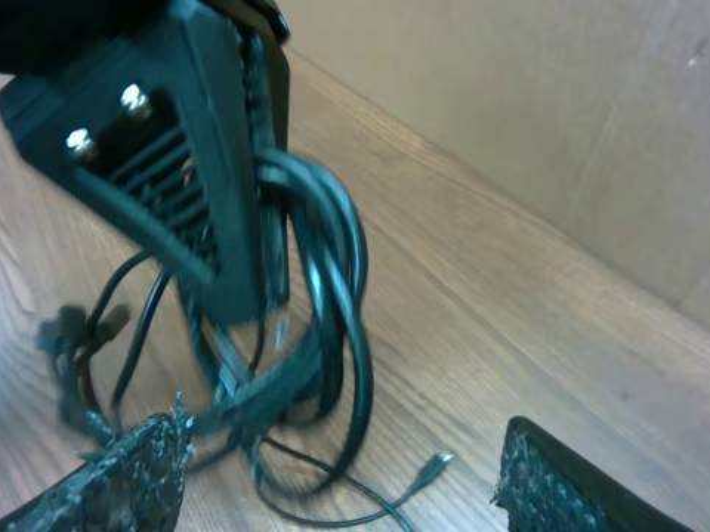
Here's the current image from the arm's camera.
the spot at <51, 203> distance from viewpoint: 24.9 inches
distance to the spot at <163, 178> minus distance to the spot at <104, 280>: -16.1 inches
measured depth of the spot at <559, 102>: 19.5 inches
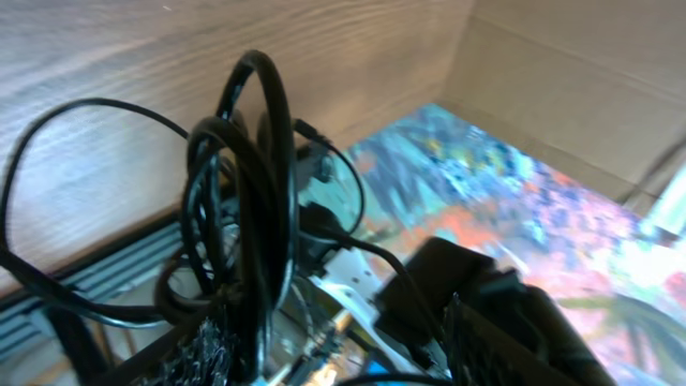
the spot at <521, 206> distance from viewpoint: 33.4 inches
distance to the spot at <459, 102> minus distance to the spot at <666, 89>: 10.5 inches
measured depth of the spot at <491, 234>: 37.5 inches
